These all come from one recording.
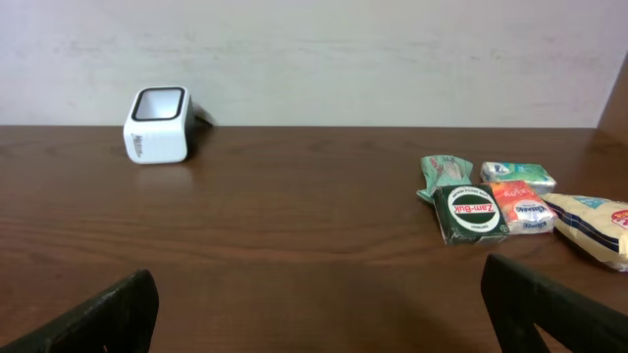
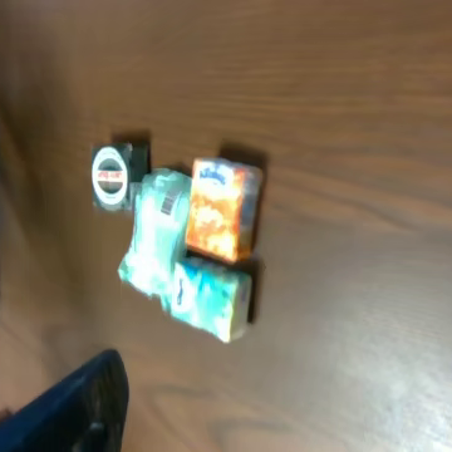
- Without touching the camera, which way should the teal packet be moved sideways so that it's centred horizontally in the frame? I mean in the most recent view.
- right
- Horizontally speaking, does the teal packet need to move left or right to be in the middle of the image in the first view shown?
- left
